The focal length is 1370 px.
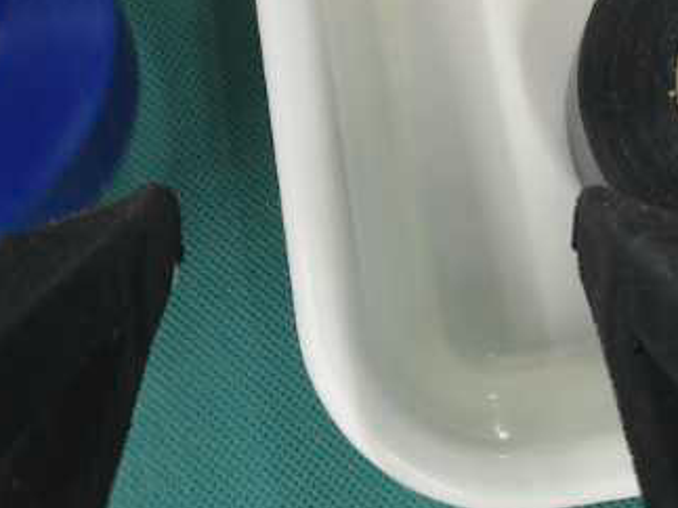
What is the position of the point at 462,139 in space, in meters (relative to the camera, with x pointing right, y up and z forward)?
(0.022, 0.021, 0.246)

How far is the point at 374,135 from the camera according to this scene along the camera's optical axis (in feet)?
0.756

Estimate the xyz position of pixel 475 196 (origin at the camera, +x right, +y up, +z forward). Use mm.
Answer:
(24, 10, 244)

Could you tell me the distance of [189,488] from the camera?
0.780 feet

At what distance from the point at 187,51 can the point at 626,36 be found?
0.268 ft

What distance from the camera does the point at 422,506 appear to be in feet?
0.769

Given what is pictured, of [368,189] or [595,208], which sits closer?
[595,208]

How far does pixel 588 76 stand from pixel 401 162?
0.119 ft

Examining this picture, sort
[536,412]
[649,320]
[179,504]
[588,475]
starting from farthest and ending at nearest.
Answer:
[179,504]
[536,412]
[588,475]
[649,320]

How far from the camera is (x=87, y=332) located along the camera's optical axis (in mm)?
124

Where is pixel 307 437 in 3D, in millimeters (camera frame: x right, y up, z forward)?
(-5, -32, 238)

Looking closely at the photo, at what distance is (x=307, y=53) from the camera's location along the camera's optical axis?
8.07 inches

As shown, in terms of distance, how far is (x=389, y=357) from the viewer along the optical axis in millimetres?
204

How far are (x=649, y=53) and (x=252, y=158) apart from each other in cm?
7.4

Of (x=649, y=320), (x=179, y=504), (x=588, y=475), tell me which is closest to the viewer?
(x=649, y=320)

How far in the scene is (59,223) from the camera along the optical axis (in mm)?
136

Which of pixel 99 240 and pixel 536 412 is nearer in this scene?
pixel 99 240

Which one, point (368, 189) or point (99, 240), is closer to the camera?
point (99, 240)

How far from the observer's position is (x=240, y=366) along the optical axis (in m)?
0.242

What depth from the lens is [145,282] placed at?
0.469ft

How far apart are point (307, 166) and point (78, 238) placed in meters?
0.074

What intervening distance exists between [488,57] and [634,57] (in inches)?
1.22

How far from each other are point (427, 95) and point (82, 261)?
0.135 metres
